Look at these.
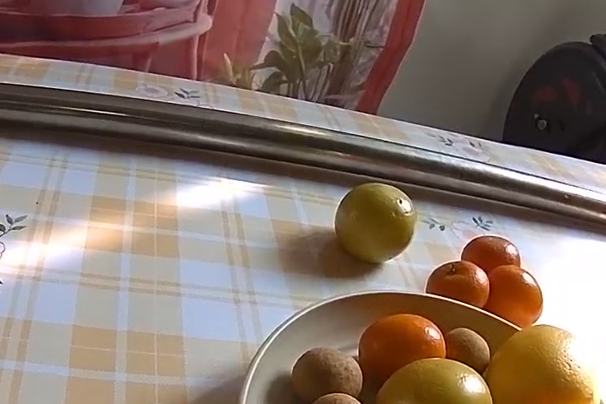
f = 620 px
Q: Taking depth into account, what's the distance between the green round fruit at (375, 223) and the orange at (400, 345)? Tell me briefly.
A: Estimated: 0.101 m.
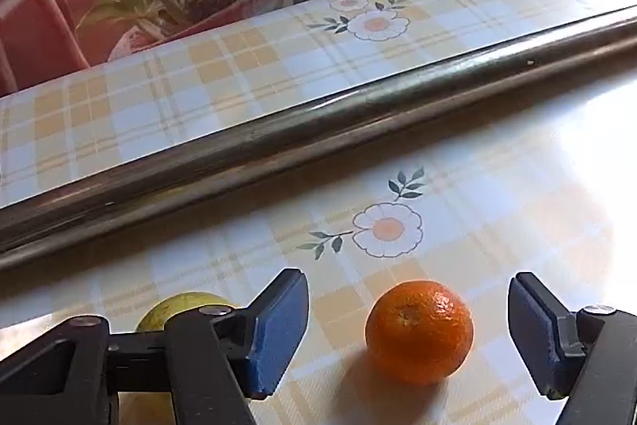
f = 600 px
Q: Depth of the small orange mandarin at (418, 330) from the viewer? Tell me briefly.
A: It's 0.192 m away.
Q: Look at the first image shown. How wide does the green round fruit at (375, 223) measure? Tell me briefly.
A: 0.046 m
